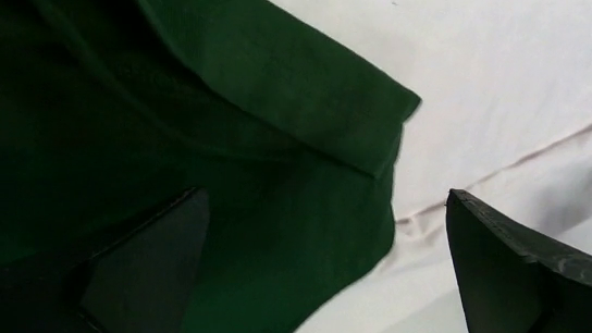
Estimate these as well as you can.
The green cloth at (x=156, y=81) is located 7 centimeters from the end effector's fingertips.
